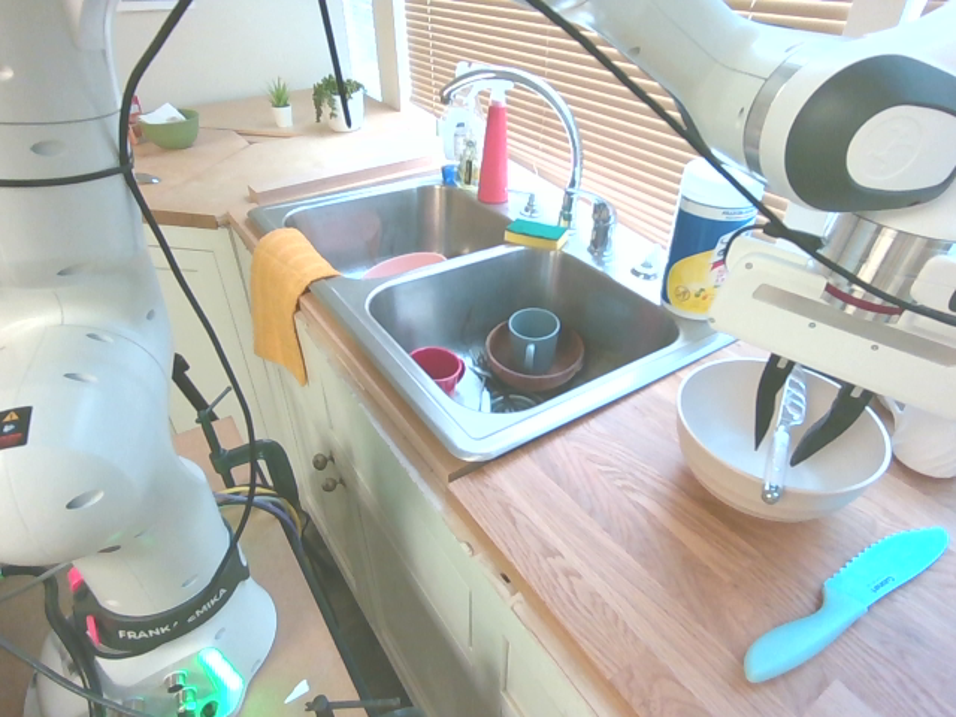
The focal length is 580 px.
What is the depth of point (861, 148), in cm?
31.8
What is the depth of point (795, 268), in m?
0.439
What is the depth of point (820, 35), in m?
0.354
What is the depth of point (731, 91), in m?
0.386
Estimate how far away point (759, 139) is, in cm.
35.4
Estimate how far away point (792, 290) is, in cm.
44.8
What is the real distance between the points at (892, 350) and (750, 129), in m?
0.198
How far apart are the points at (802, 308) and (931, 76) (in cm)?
18.0
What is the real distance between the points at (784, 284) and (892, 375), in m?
0.099
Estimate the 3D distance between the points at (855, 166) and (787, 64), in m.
0.074
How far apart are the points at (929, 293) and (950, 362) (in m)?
0.063
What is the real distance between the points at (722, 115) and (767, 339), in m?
0.180
